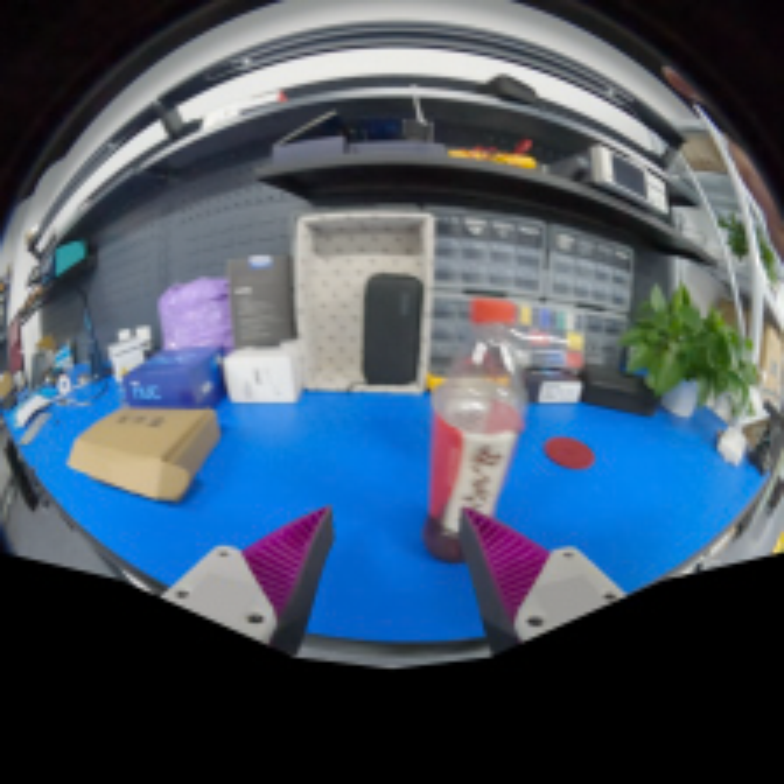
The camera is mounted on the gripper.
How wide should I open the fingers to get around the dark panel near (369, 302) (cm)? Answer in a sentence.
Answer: The physical width of the dark panel near (369, 302) comes out to 9.8 centimeters.
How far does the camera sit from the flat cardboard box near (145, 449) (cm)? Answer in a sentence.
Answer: The range from the camera to the flat cardboard box near (145, 449) is 28.0 centimeters.
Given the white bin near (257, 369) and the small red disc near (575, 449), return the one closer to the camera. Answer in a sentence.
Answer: Comparing how far the white bin near (257, 369) and the small red disc near (575, 449) are from the camera, the nearer is the small red disc.
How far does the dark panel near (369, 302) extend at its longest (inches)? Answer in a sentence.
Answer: In real life, the dark panel near (369, 302) is about 8.3 inches long.
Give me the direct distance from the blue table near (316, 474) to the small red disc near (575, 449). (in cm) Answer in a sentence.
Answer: The blue table near (316, 474) and the small red disc near (575, 449) are 38.9 centimeters apart.
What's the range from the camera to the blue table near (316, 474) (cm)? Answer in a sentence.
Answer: The camera sees the blue table near (316, 474) at a depth of 37.6 centimeters.
